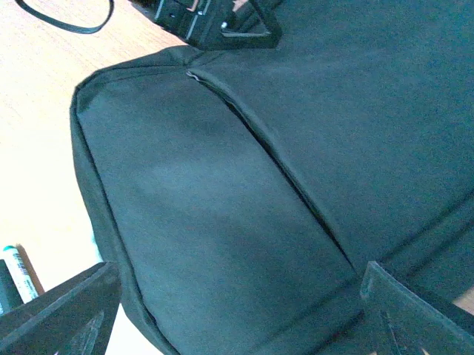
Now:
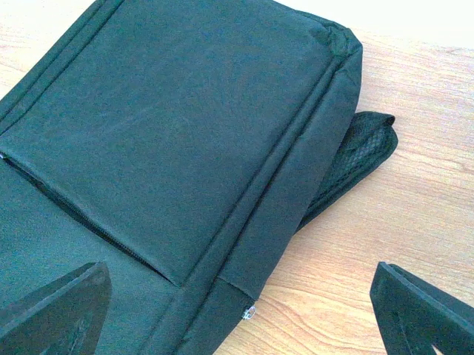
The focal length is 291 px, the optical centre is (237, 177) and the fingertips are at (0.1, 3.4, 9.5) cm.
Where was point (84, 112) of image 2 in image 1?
[294, 51]
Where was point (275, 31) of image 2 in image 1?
out of view
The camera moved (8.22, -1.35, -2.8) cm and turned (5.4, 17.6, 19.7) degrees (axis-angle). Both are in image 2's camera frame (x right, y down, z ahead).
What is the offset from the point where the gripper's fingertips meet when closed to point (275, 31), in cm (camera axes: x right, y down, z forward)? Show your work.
Same point in image 1: out of view, so can't triangulate
Depth by eye: about 27.0 cm
Right of the camera = (x - centre x) * depth / focal length = (275 - 237) * 27.0 / 291 = 3.5 cm
Down from the camera = (y - centre y) * depth / focal length = (31 - 177) * 27.0 / 291 = -13.5 cm
From the fingertips = (right, down, depth) - fingertips = (3.5, -13.5, 27.0) - (0.1, 3.4, 9.5) = (3.4, -16.9, 17.5) cm
Between the fingers? no
